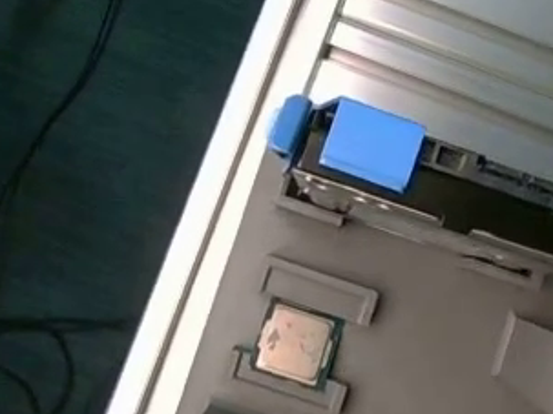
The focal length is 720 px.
- width of the processor chip located at (296,338) in millimeters?
- I'd estimate 36mm.
- Let me know the depth of the processor chip located at (296,338). Give it in millimeters.
- 346mm.
